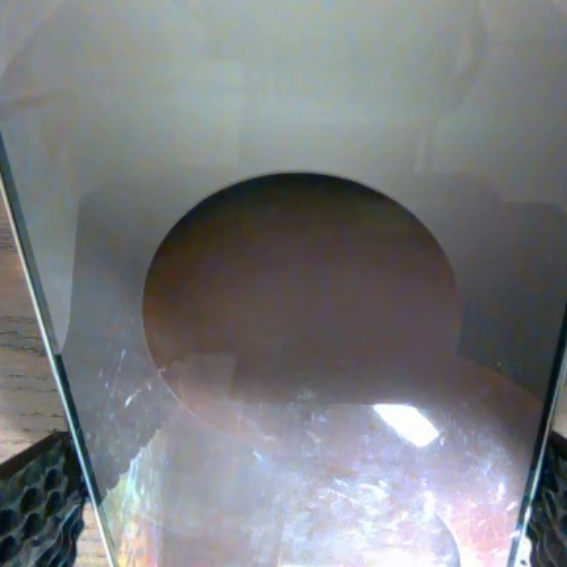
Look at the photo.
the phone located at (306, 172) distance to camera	70 millimeters
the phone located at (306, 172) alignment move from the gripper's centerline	Right by 3 millimeters, up by 55 millimeters
